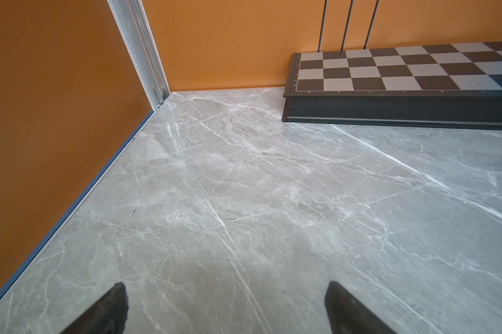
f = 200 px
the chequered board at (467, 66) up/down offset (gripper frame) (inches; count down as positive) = -3.6
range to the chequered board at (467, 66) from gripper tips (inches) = 15.6
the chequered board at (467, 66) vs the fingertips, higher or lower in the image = higher
